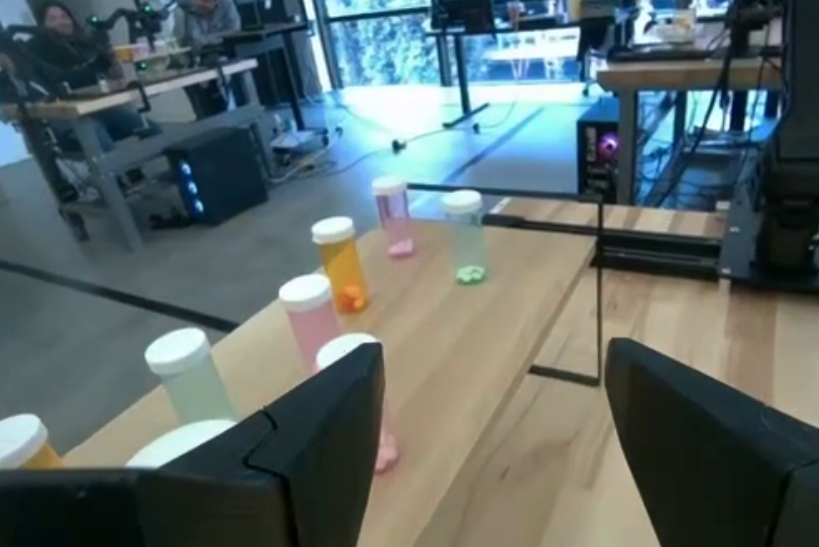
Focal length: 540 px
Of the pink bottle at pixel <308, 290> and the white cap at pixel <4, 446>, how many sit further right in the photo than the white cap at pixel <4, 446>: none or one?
One
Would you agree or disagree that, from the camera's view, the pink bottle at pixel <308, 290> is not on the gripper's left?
Disagree
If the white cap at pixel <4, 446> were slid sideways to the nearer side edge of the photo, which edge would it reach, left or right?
Left
